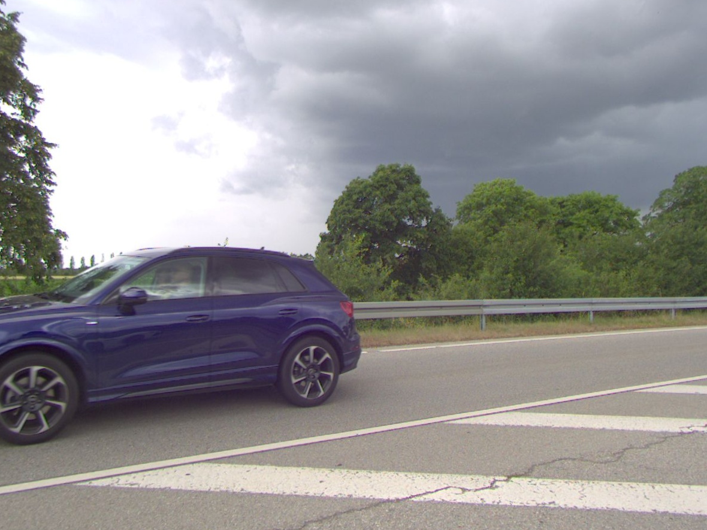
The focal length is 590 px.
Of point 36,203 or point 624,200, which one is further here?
point 624,200

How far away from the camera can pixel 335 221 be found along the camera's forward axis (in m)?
40.2

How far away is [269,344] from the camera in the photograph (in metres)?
5.85

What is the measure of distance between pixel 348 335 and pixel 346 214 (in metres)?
33.5

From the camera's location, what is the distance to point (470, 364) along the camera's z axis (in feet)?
27.9

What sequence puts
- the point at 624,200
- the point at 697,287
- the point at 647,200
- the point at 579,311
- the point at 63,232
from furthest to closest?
the point at 647,200, the point at 624,200, the point at 697,287, the point at 579,311, the point at 63,232

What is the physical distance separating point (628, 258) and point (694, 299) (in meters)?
3.52

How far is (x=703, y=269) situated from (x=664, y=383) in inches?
687

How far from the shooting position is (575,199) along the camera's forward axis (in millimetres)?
58857

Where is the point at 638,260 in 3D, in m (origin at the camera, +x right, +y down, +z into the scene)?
(10.20, -0.15, 22.58)

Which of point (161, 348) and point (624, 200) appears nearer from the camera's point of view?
point (161, 348)

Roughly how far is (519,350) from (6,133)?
453 inches

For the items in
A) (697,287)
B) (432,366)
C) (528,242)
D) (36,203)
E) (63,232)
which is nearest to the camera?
(432,366)

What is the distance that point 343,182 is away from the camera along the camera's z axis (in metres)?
41.0

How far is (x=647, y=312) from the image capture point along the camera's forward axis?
18966mm

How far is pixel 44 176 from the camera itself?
550 inches

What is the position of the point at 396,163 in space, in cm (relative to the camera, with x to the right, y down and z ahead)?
(297, -710, 4321)

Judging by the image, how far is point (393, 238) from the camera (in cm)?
4064

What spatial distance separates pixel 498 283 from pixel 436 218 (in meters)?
24.6

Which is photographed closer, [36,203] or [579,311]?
[36,203]

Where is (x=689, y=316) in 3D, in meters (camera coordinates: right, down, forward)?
(9.39, 1.40, 17.79)

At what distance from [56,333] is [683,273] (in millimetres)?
22054

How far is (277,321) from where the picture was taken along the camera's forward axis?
230 inches
